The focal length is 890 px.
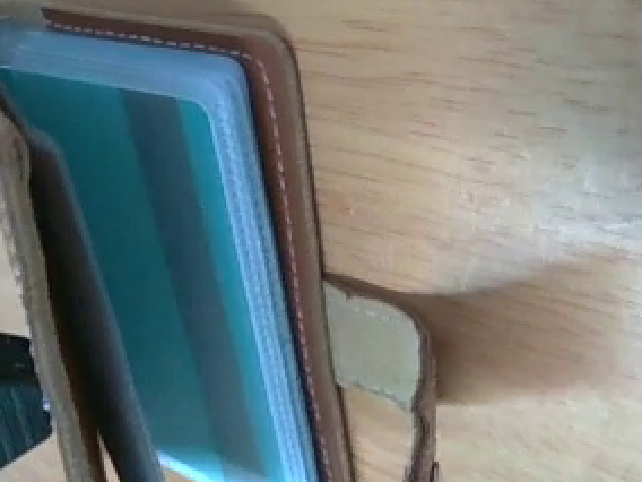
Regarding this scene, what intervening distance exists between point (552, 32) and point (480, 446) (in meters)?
0.071

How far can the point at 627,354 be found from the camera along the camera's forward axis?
0.116 m

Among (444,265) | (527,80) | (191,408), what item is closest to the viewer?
(527,80)

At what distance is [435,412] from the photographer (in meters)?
0.147

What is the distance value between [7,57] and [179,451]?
90 mm

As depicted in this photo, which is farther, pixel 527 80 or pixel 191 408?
pixel 191 408

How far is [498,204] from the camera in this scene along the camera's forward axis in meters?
0.118

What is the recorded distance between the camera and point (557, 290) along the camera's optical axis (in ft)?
0.389

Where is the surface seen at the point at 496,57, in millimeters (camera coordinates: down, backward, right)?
(-22, -108, 21)

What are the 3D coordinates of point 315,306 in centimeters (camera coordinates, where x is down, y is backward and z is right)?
(1.1, -15.0, -0.1)

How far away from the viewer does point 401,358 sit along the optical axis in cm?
14.5

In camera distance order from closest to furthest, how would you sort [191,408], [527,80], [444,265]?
[527,80] < [444,265] < [191,408]

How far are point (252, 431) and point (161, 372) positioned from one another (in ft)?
0.080

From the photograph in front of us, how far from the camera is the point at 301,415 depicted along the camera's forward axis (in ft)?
0.522

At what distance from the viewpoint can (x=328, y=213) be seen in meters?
0.141

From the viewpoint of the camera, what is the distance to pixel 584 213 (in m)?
0.110

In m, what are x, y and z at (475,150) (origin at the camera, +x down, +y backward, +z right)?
(-0.012, -0.117, 0.020)

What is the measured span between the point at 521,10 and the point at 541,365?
2.02 inches

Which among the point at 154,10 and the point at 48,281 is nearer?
the point at 48,281

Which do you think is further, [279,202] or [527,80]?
[279,202]

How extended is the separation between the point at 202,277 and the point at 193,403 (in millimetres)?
38

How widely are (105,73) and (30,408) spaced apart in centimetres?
5.5

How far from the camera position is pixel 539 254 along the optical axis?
0.118 metres
